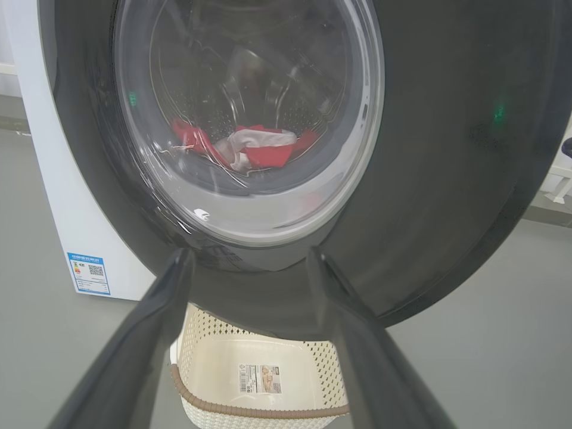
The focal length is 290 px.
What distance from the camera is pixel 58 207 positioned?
45.3 cm

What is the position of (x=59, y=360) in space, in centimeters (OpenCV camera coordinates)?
(-42.6, 27.5, 47.8)

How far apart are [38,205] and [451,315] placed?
4.109 ft

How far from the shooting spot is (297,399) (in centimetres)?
53.4

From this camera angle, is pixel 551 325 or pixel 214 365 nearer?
pixel 214 365

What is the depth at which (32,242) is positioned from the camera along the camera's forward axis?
68.1 cm

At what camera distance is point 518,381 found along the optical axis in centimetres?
70.3

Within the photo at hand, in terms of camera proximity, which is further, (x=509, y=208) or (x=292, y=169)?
(x=292, y=169)

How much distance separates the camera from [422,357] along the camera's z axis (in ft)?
2.282

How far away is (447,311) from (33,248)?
44.89 inches

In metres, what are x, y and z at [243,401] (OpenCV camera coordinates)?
(-0.076, 0.344, 0.506)

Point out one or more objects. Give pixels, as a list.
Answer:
- washing machine door (435, 179)
- basket (251, 412)

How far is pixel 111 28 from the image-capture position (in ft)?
1.042

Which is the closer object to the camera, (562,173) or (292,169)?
(292,169)

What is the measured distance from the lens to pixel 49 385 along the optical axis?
0.440 m

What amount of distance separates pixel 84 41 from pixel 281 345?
0.616 meters

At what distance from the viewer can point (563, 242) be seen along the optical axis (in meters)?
1.440

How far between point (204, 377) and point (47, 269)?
0.471 m
